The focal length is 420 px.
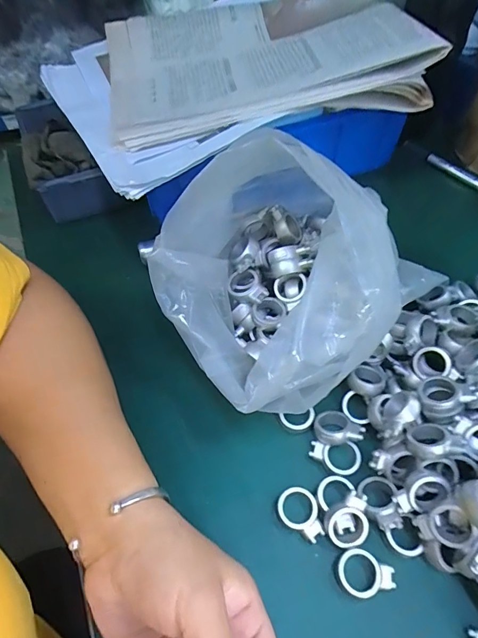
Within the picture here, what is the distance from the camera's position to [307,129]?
1.222 feet

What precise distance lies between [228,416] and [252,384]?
0.191 ft

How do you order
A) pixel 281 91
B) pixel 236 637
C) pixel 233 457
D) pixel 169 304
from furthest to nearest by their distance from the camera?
pixel 281 91 → pixel 233 457 → pixel 169 304 → pixel 236 637

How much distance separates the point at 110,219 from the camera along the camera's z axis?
0.468 meters

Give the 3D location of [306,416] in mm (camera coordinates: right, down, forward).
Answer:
(49, 70, 301)

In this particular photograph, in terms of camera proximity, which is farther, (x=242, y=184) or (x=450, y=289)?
(x=450, y=289)

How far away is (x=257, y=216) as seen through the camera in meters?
0.329

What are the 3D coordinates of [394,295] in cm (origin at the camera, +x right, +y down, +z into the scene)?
(9.1, -1.4, 24.4)

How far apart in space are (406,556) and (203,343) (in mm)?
184

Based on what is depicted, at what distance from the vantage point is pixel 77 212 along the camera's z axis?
0.430 meters

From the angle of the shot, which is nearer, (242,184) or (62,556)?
(242,184)

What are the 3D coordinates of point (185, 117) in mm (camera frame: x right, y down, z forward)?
(-46, -173, 358)

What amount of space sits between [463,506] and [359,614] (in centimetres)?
8.9

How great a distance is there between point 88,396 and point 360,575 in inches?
7.84

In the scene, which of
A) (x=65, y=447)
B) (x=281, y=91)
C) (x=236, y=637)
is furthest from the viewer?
(x=281, y=91)

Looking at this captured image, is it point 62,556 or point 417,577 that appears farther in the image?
point 62,556

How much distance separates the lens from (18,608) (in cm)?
21.3

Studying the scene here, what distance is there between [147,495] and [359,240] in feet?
0.601

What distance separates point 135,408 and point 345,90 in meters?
0.305

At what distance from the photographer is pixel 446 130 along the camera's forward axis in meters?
0.460

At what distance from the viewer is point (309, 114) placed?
1.180 feet

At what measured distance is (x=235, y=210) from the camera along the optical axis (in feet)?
1.029

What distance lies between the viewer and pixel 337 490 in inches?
10.99
